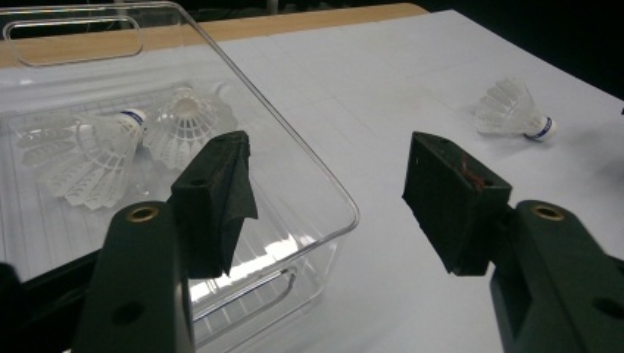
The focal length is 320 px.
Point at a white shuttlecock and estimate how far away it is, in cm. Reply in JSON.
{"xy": [508, 115], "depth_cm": 33.3}
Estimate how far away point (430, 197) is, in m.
0.10
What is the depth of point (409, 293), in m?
0.21
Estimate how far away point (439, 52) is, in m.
0.48
